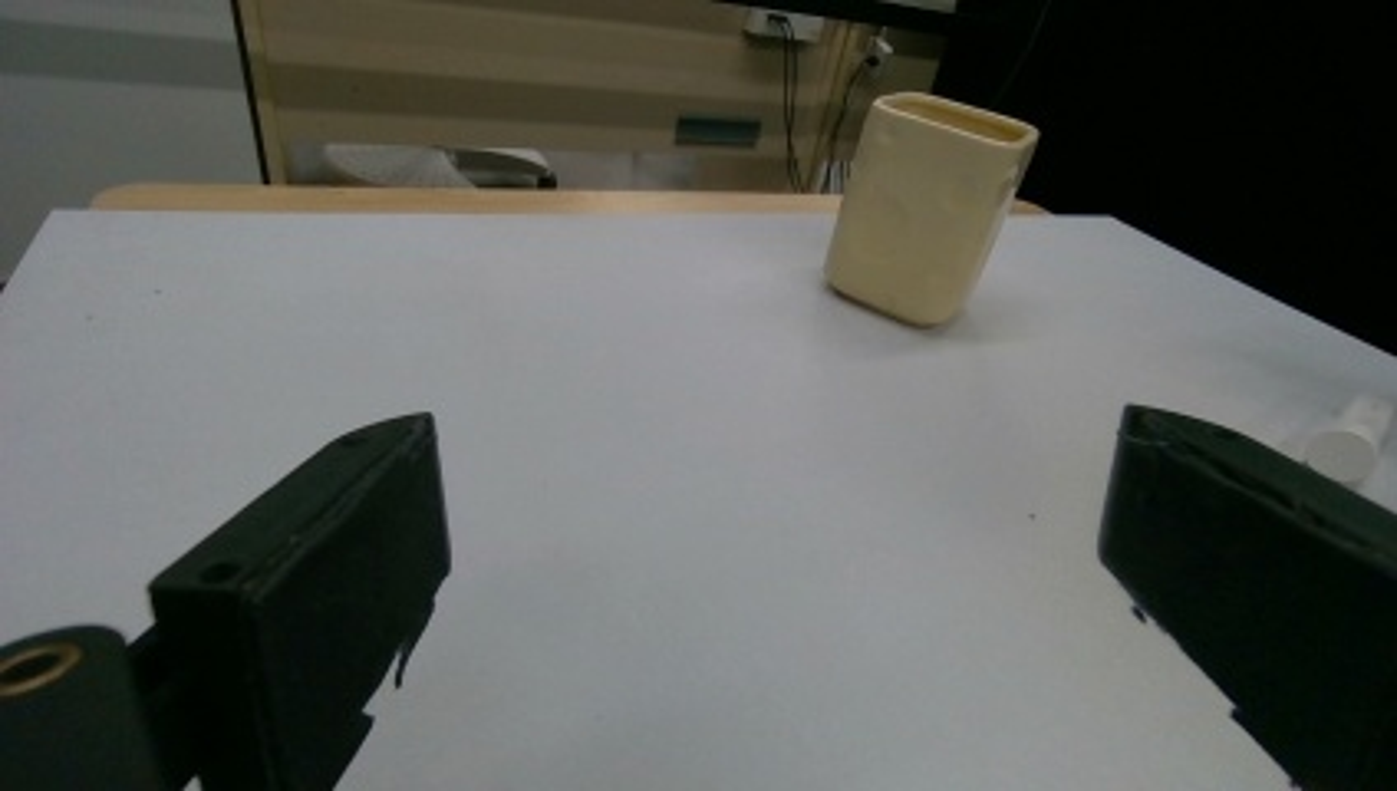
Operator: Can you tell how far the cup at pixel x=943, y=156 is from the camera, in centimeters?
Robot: 36.1 cm
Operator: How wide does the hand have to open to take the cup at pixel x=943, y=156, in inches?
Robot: 3.2 in
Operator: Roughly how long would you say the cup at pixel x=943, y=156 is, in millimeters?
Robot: 134 mm
